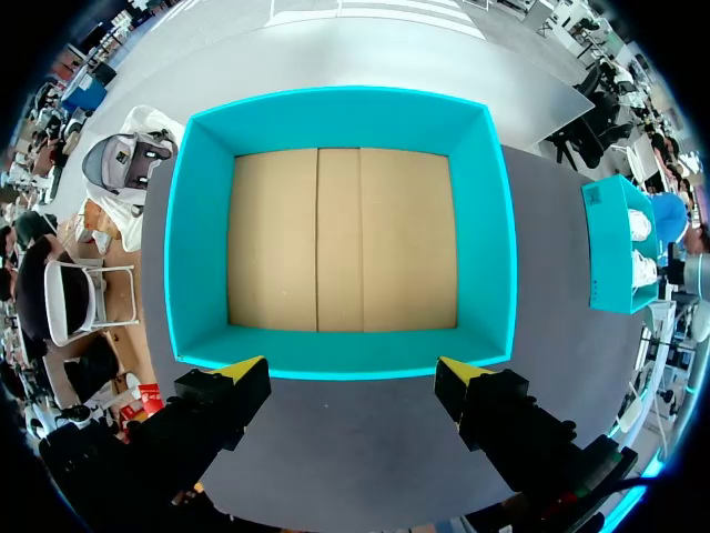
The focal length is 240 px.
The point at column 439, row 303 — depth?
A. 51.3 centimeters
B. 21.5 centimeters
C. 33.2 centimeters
C

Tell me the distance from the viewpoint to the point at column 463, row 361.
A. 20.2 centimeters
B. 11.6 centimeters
A

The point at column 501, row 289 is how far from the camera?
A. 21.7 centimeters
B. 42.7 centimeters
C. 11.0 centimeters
A

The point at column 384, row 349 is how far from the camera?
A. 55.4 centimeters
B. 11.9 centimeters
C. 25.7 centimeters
C

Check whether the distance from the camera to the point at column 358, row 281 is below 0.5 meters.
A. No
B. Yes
B

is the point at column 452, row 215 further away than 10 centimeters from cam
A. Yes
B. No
A

